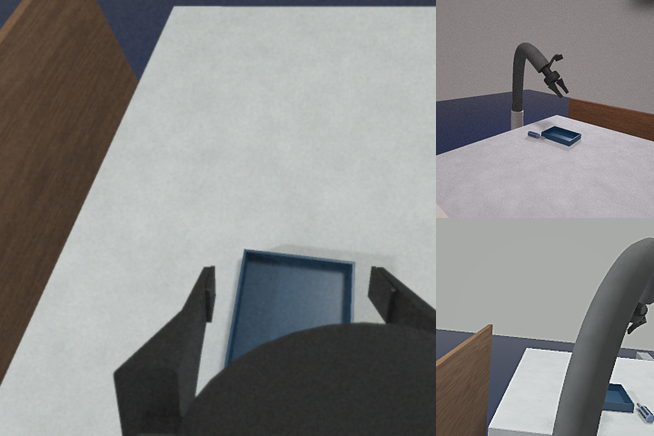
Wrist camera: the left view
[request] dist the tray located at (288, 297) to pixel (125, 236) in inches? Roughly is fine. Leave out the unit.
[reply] 9
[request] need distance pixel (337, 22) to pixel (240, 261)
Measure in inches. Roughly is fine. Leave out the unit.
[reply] 18
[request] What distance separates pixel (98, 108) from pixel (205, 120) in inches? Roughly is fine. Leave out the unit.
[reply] 15
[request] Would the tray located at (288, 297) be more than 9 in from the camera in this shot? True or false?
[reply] true
